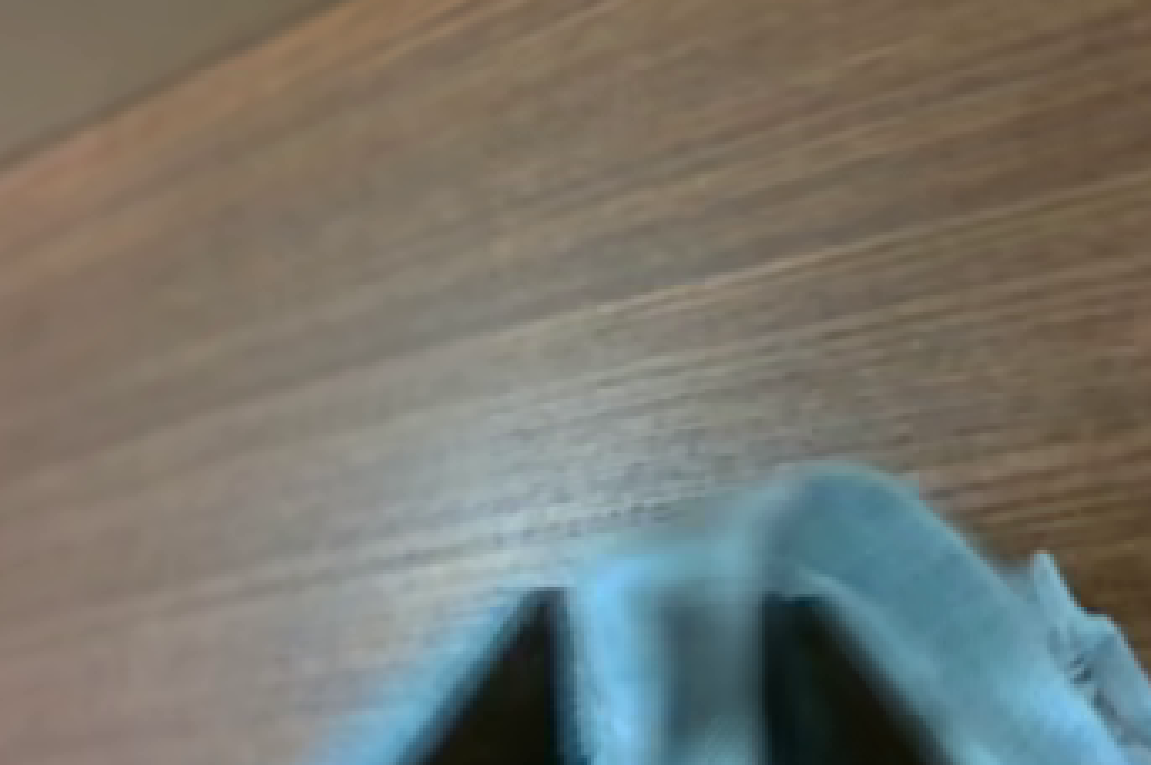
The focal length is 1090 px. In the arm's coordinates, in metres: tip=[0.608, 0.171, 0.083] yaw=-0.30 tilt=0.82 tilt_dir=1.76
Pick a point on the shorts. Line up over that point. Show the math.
Shorts: pixel (978, 615)
Going straight down, the gripper lands at: (943, 599)
Offset right in the image ≈ 0.005 m
Offset up in the image ≈ -0.003 m
Image right, in the arm's axes = (cos(yaw), sin(yaw)) = (cos(-0.30), sin(-0.30)) = (0.955, -0.296)
Image up, in the arm's axes = (-sin(yaw), cos(yaw)) = (0.296, 0.955)
Move = offset right × image right + offset up × image up = 0.005 × (0.955, -0.296) + (-0.003) × (0.296, 0.955) = (0.004, -0.004) m
Target = tip + move = (0.608, 0.171) + (0.004, -0.004) = (0.612, 0.167) m
Distance to move = √(0.004² + (-0.004)²) = 0.006 m
Lined up before the move (within 0.02 m)? 0.006 < 0.02, so yes
